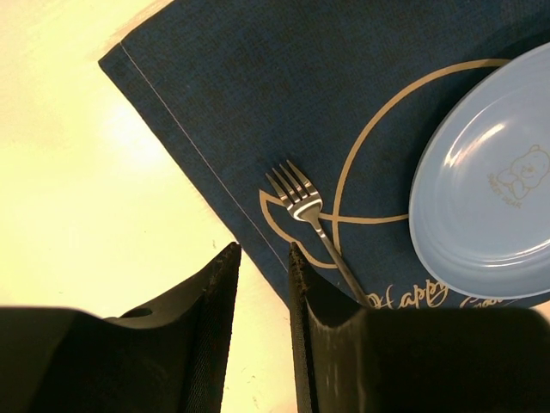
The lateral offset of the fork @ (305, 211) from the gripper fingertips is 1.1 in right.
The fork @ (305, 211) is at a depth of 10.2 in.
